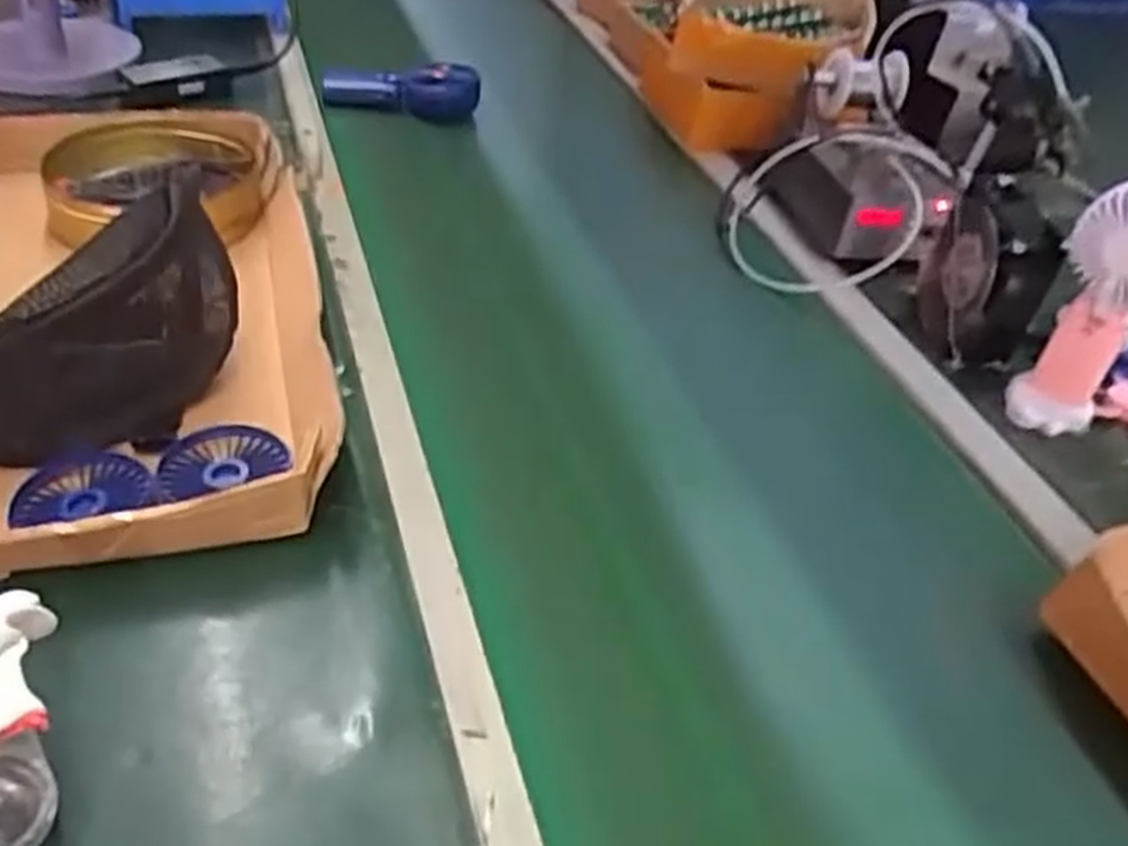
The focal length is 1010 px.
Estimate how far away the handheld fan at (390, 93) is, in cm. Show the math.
Edge pixels: (321, 93), (480, 93)
True span ~ 18.4 cm
Span in pixels = 480 - 321 = 159 px
Depth = focal length * true span / span in pixels = 1010 * 18.4 / 159 = 116.9 cm
